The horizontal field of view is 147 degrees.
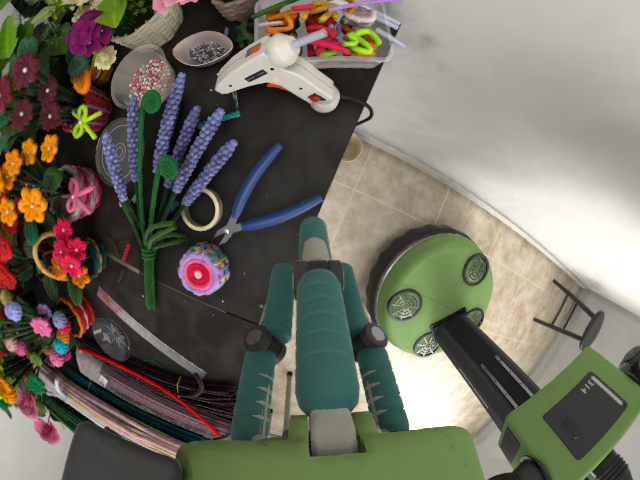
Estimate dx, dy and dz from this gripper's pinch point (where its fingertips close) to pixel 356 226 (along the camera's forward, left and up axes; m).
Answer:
(0.894, -0.154, 0.072)

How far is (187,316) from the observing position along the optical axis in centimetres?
28.1

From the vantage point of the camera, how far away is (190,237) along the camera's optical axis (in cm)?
25.8

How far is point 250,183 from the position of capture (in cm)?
24.0

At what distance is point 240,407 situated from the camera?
74 mm

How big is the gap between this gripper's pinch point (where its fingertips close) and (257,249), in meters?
0.150

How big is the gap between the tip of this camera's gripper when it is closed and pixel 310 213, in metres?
0.136

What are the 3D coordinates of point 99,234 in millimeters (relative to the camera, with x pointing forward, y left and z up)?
(248, 302, 8)

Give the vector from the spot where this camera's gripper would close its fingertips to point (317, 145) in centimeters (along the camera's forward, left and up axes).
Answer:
(11.3, -0.1, 11.3)

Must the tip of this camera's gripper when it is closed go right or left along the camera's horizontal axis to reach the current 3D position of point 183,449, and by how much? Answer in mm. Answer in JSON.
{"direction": "left", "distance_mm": 25}

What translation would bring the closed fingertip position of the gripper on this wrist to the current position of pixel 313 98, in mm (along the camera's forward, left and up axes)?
(76, 3, 147)

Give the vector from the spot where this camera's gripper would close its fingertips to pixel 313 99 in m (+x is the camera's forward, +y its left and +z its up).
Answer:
(0.077, 0.003, 0.147)

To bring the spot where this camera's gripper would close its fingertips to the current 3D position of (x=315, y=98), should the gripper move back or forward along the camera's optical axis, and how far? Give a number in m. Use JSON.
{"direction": "forward", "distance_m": 0.076}

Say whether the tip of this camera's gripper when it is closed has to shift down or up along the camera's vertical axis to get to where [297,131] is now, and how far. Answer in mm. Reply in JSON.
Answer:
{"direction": "up", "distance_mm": 127}

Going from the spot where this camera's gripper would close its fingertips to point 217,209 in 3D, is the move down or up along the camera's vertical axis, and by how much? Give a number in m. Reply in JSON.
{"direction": "up", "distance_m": 0.048}

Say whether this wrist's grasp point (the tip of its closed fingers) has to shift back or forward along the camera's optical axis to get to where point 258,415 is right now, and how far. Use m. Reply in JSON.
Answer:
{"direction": "back", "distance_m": 0.057}

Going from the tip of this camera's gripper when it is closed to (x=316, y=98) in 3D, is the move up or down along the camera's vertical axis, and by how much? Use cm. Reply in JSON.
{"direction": "up", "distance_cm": 14.7}
